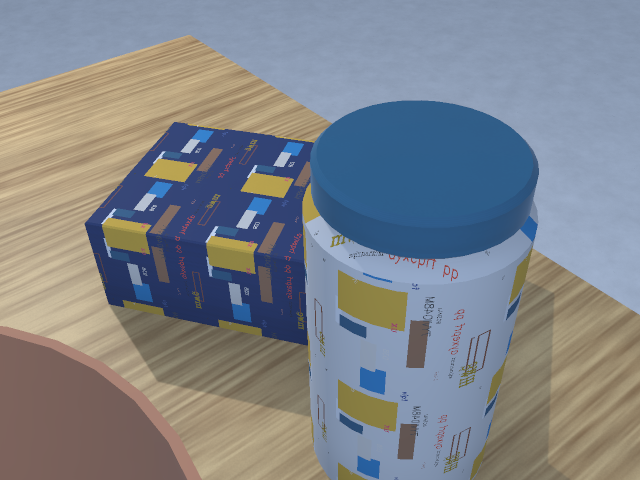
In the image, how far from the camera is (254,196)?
13.72 inches

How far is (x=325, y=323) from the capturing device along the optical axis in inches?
8.86

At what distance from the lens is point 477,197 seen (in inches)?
7.48

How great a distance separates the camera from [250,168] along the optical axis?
368mm

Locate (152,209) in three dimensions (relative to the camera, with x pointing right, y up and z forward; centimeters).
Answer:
(-8.3, 1.5, 34.2)

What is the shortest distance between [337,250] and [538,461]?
157 mm

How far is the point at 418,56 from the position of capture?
226.7cm

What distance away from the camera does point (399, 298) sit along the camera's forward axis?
0.197m

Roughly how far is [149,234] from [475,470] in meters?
0.180

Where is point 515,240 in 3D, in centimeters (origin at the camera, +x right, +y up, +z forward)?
(5.7, 0.0, 20.2)

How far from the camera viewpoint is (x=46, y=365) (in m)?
0.202

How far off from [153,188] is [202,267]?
2.18 inches

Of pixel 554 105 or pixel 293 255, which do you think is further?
pixel 554 105

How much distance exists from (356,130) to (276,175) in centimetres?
14.8

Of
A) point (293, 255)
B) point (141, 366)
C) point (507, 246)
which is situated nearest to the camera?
point (507, 246)

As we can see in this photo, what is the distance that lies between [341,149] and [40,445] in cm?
14.3

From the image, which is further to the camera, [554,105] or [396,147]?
[554,105]

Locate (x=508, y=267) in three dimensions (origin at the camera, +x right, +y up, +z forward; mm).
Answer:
(55, -8, 199)

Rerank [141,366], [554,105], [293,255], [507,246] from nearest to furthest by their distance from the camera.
[507,246], [293,255], [141,366], [554,105]

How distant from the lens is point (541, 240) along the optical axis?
1532 millimetres

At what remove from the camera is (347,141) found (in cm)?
21.4

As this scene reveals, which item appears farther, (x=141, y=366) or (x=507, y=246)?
(x=141, y=366)

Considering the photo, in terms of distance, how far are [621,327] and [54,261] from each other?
1.032 ft
